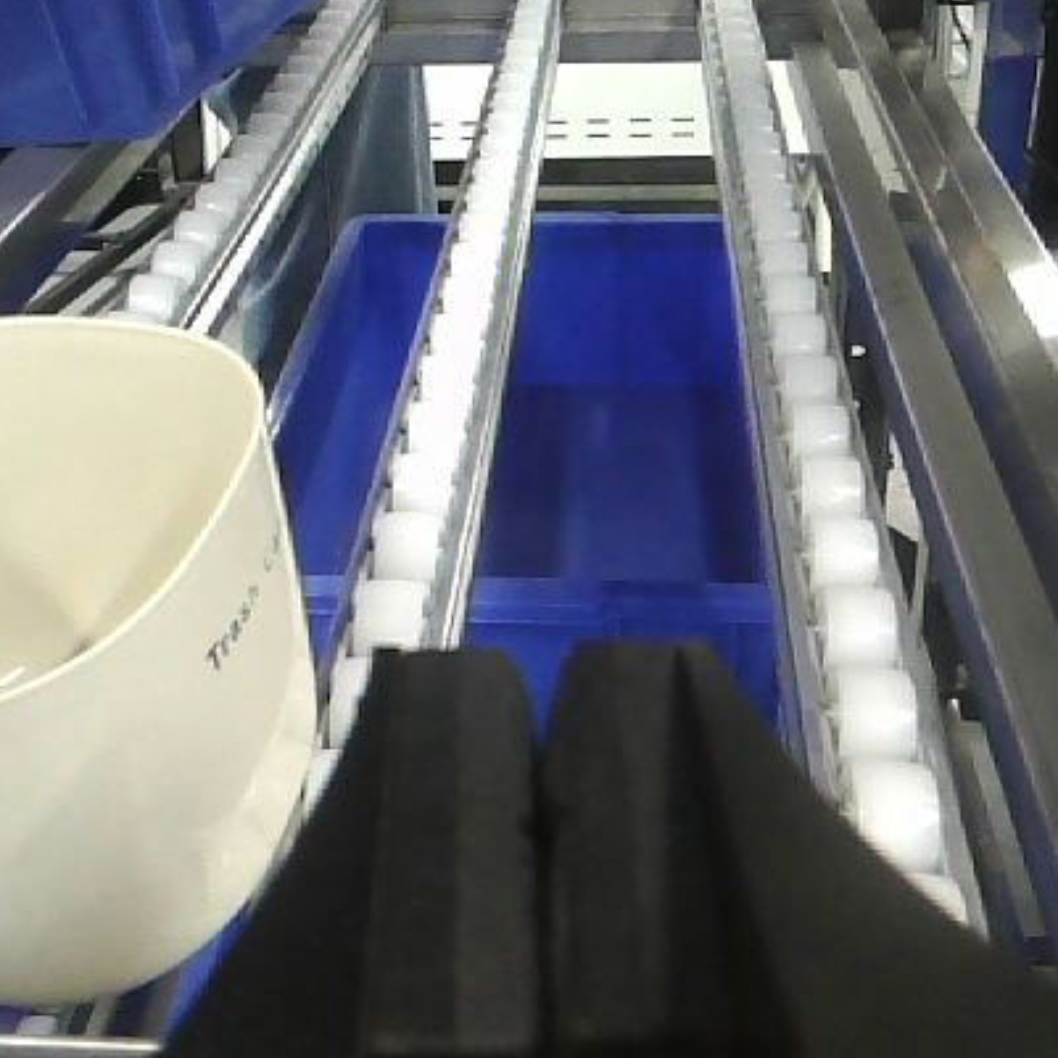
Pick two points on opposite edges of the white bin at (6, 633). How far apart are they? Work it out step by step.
Physical span ~ 16.8 cm
Edges: (6, 320), (6, 1001)
Span in the image = 1001 - 320 = 681 px
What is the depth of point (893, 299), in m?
0.59
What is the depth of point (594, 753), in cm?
9.8
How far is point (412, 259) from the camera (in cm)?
110.8
